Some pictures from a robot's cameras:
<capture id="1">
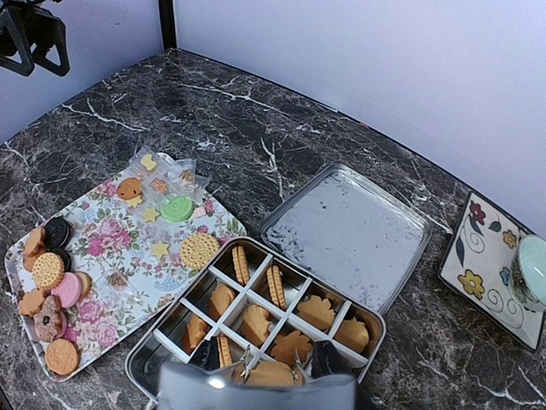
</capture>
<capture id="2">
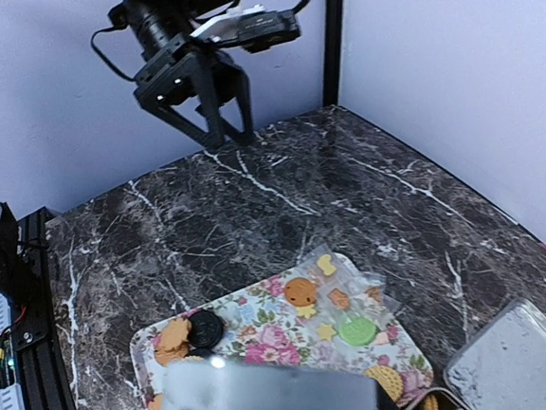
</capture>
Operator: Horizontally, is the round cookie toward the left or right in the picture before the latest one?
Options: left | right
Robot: left
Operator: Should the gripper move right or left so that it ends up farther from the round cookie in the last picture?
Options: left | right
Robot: left
